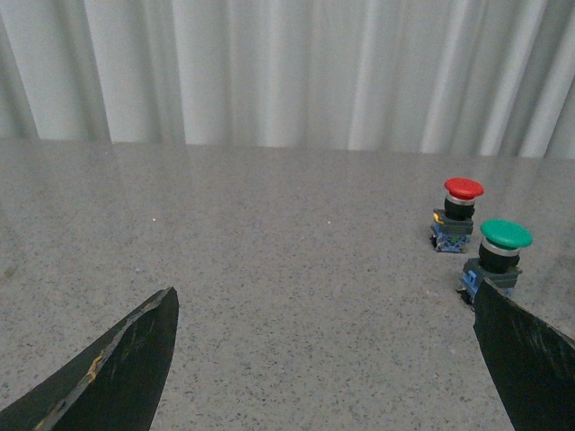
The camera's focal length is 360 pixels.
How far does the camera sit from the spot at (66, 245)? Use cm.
38.2 centimetres or so.
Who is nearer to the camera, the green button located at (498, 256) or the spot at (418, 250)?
Going with the green button located at (498, 256).
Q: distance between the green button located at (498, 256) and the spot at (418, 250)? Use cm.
The distance is about 10.7 centimetres.
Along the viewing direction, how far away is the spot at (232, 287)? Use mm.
About 330 millimetres from the camera.
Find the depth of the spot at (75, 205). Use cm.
About 46.6 centimetres.
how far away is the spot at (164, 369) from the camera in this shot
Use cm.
Looks like 9.1 centimetres.
